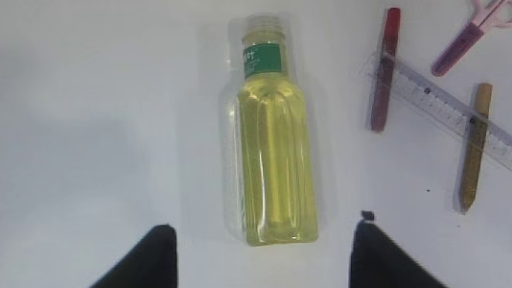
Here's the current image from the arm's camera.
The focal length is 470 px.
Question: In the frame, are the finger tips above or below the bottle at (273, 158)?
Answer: In the frame, the finger tips are below the bottle at (273, 158).

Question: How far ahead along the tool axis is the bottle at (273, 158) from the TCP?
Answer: Counting only the direction the gripper points, the bottle at (273, 158) is ahead of the jaw tips by 25.8cm.

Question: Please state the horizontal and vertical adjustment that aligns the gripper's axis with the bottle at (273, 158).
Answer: In the gripper frame, pointing the fingers straight at the bottle at (273, 158) calls for a shift of 1.1cm to the right and 8.9cm down.

